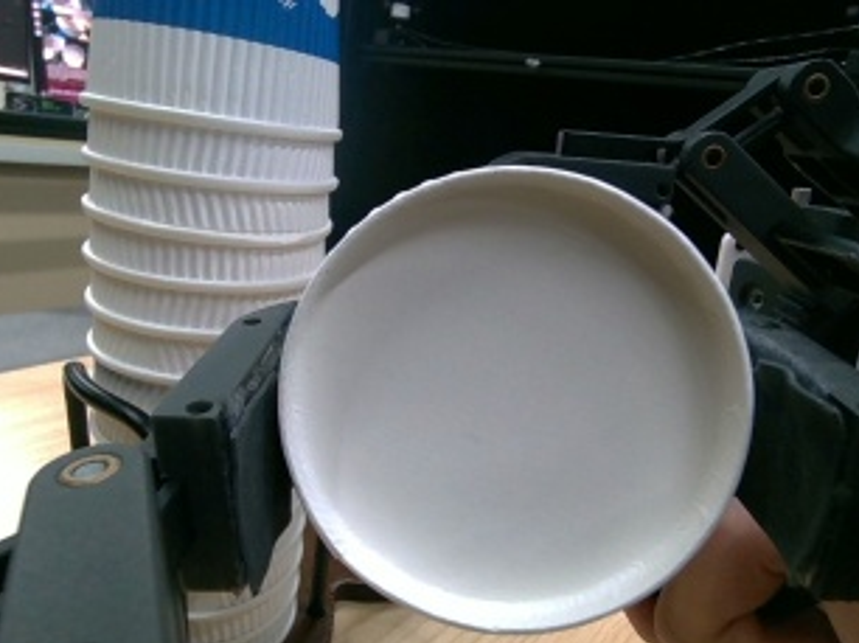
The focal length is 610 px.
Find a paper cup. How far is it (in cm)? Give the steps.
Location: (517, 366)
Edge pixels: (282, 398), (750, 398)
Size in pixels = 750 − 282 = 468 px
Actual size ≈ 6.3 cm
Distance = focal length × actual size / size in pixels = 610 × 6.3 / 468 = 8.2 cm
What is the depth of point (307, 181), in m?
0.188
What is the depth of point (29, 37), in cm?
157.0
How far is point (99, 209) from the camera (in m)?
0.176
